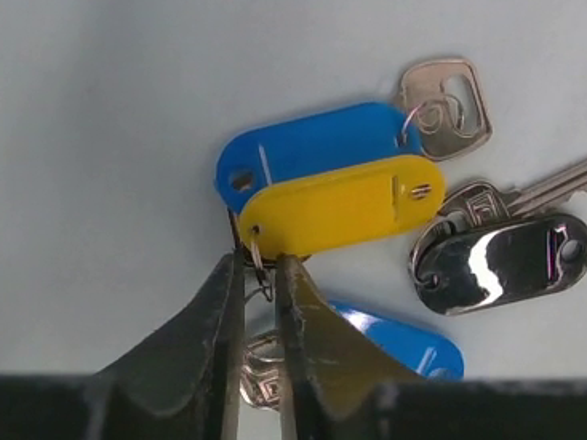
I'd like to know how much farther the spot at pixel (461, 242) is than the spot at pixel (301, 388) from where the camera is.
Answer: 3.5 inches
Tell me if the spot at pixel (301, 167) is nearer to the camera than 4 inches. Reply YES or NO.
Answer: NO
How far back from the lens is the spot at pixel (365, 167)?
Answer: 5.9 inches
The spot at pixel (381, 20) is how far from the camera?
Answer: 6.1 inches
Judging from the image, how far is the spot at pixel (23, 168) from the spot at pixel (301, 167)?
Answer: 2.6 inches
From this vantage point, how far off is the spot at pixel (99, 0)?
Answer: 5.6 inches
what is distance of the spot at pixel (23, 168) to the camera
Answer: 5.8 inches
